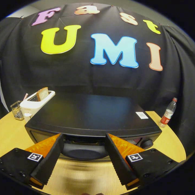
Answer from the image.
(1) Which is more close to camera, point 127,150 or the toaster oven seen at 90,116?
Solution: Point 127,150
(2) Work out how far the toaster oven seen at 90,116 is from point 133,106. Roughly is fine.
Solution: 162 mm
(3) Depth estimate for the white toaster seen at 36,103, please. Roughly is fine.
Solution: 273 mm
(4) How far back from the lens is the round knob seen at 146,143? Roughly is fine.
Solution: 151 mm
